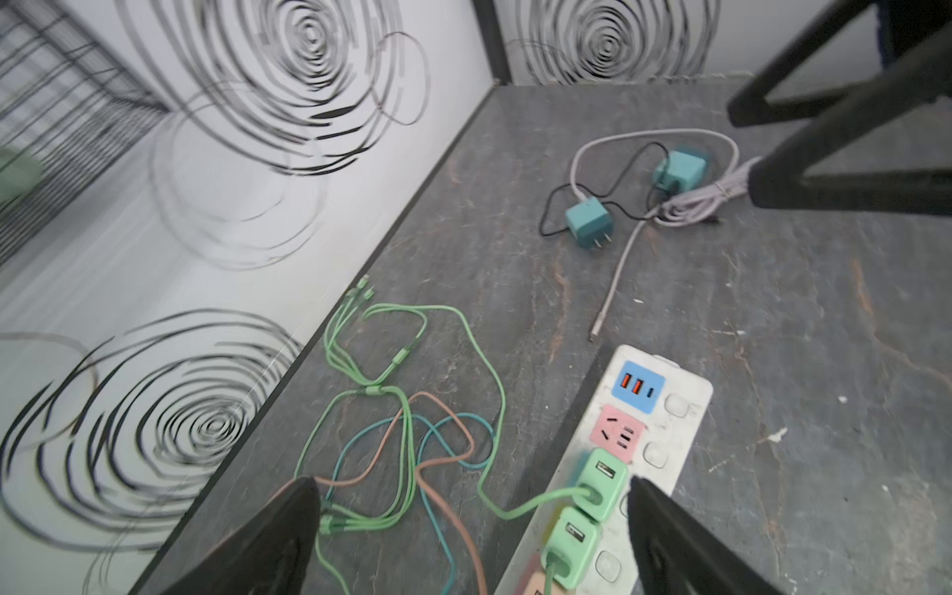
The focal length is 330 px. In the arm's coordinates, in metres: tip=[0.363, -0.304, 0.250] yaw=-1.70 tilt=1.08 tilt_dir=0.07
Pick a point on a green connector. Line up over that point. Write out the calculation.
Green connector: at (603, 476)
Spot straight below the gripper: (559, 517)
Gap right in the picture: about 0.035 m
Gap up in the picture: about 0.025 m
Picture right, in the arm's axes = (cos(yaw), sin(yaw)) = (cos(-1.70), sin(-1.70)) = (-0.129, -0.992)
Picture up, in the arm's axes = (-sin(yaw), cos(yaw)) = (0.992, -0.129)
Move = gap right * picture right + gap up * picture up = 0.035 * (-0.129, -0.992) + 0.025 * (0.992, -0.129) = (0.020, -0.038) m
Goal = tip + move = (0.363, -0.304) + (0.020, -0.038) = (0.383, -0.342) m
Distance to move = sqrt(0.020^2 + (-0.038)^2) = 0.043 m
Lined up before moving (within 0.02 m)? 0.043 >= 0.02, so no
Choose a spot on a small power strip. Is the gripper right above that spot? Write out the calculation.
Small power strip: at (642, 416)
Spot straight below the gripper: (559, 517)
Gap right in the picture: about 0.076 m
Gap up in the picture: about 0.066 m
Picture right, in the arm's axes = (cos(yaw), sin(yaw)) = (cos(-1.70), sin(-1.70)) = (-0.129, -0.992)
Picture up, in the arm's axes = (-sin(yaw), cos(yaw)) = (0.992, -0.129)
Move = gap right * picture right + gap up * picture up = 0.076 * (-0.129, -0.992) + 0.066 * (0.992, -0.129) = (0.056, -0.084) m
Goal = tip + move = (0.363, -0.304) + (0.056, -0.084) = (0.419, -0.388) m
Distance to move = sqrt(0.056^2 + (-0.084)^2) = 0.101 m
Lined up (within 0.02 m)? 0.101 >= 0.02, so no
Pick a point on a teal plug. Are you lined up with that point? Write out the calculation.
Teal plug: at (590, 221)
Spot straight below the gripper: (559, 517)
Gap right in the picture: about 0.075 m
Gap up in the picture: about 0.277 m
Picture right, in the arm's axes = (cos(yaw), sin(yaw)) = (cos(-1.70), sin(-1.70)) = (-0.129, -0.992)
Picture up, in the arm's axes = (-sin(yaw), cos(yaw)) = (0.992, -0.129)
Move = gap right * picture right + gap up * picture up = 0.075 * (-0.129, -0.992) + 0.277 * (0.992, -0.129) = (0.265, -0.110) m
Goal = tip + move = (0.363, -0.304) + (0.265, -0.110) = (0.628, -0.414) m
Distance to move = sqrt(0.265^2 + (-0.110)^2) = 0.287 m
Lined up (within 0.02 m)? 0.287 >= 0.02, so no
